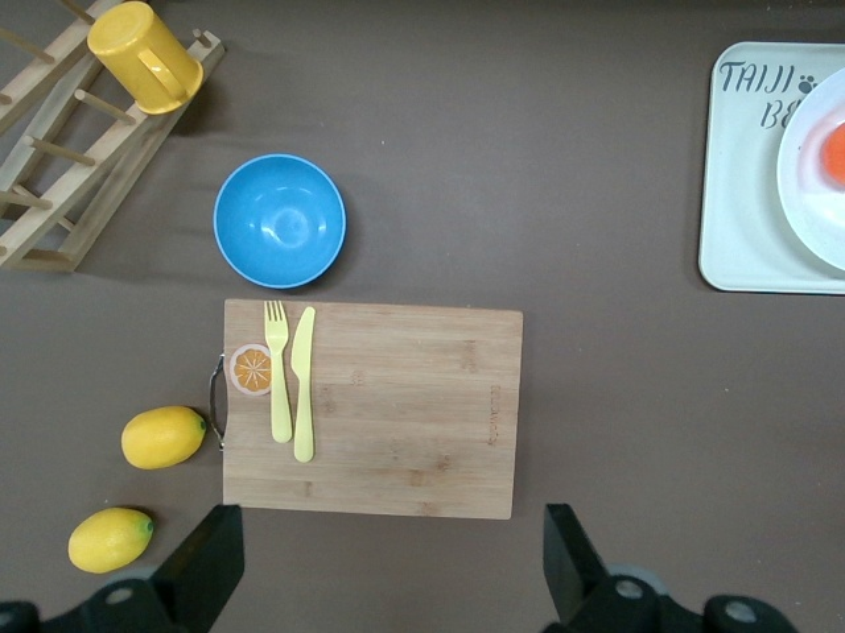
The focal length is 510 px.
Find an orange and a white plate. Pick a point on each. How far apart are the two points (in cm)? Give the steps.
Orange: pixel (251, 361), depth ~ 56.4 cm
White plate: pixel (811, 197), depth ~ 56.1 cm
Gap in the image plane ~ 64.5 cm
Depth gap = 56.4 - 56.1 = 0.3 cm
Distance = sqrt(gap in the image plane**2 + depth gap**2) = sqrt(64.5**2 + 0.3**2) = 64.5 cm
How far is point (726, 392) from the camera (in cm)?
57.6
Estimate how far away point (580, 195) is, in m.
0.56
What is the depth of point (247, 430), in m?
0.57
